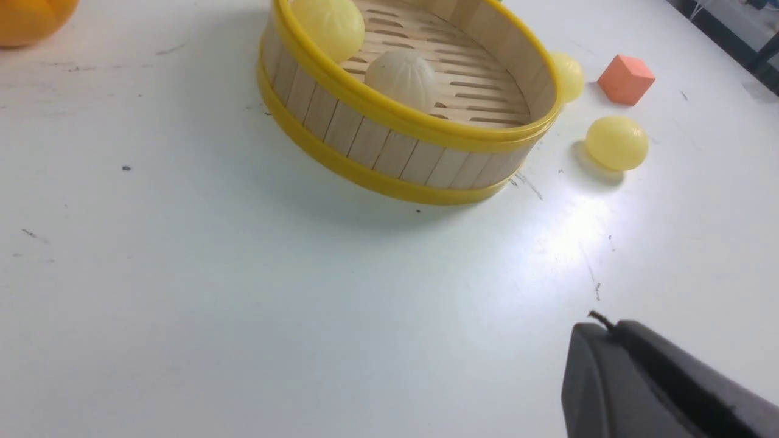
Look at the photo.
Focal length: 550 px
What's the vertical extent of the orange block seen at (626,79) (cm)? The orange block seen at (626,79) stands 3.8 centimetres high.
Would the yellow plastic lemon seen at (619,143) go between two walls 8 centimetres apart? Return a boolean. true
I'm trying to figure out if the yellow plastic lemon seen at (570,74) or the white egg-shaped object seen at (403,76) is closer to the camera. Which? Between the yellow plastic lemon seen at (570,74) and the white egg-shaped object seen at (403,76), the one more in the foreground is the white egg-shaped object.
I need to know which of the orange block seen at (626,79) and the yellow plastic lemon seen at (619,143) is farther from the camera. When the orange block seen at (626,79) and the yellow plastic lemon seen at (619,143) are compared by camera distance, the farther is the orange block.
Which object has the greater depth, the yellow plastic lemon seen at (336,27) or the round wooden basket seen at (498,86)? Of the yellow plastic lemon seen at (336,27) and the round wooden basket seen at (498,86), the one with the larger depth is the round wooden basket.
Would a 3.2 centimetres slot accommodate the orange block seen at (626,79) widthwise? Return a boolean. false
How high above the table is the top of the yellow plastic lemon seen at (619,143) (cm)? The top of the yellow plastic lemon seen at (619,143) is 3.8 centimetres above the table.
